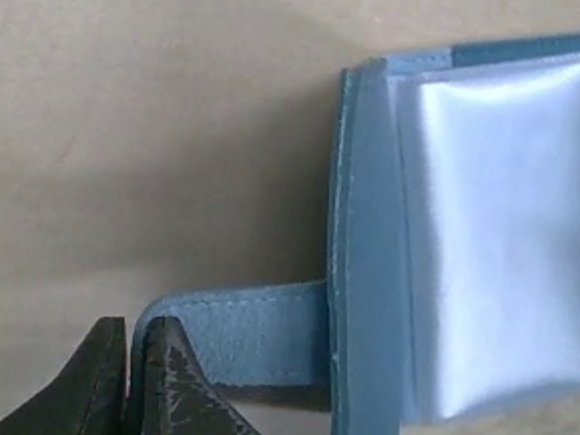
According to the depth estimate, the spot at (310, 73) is 200 millimeters from the camera.
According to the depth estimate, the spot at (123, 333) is 131 millimeters from the camera.
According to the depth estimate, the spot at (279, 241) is 203 millimeters from the camera.
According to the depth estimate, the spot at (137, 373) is 114 millimeters from the camera.
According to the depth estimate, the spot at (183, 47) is 184 millimeters from the camera.
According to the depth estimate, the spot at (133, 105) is 181 millimeters from the camera.
